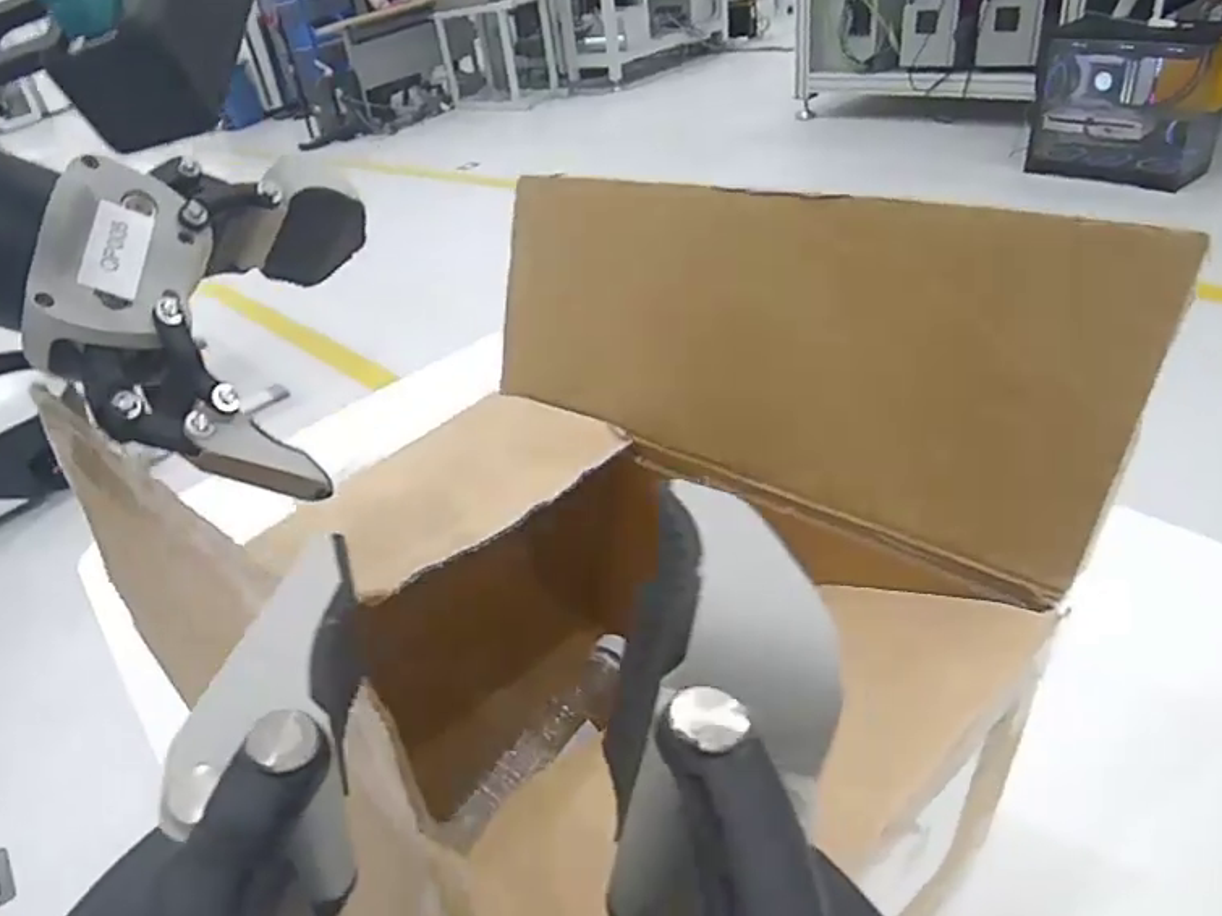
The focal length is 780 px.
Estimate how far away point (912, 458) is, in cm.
29.4
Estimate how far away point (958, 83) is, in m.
2.740
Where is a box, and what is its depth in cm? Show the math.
Pixel: (1130, 99)
Opposite edges: (1122, 181), (1143, 23)
Span in pixels = sqrt((1143 - 1122)^2 + (181 - 23)^2) = 159 px
Real span: about 43.0 cm
Distance = focal length * real span / span in pixels = 780 * 43.0 / 159 = 210.9 cm
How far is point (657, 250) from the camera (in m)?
0.363
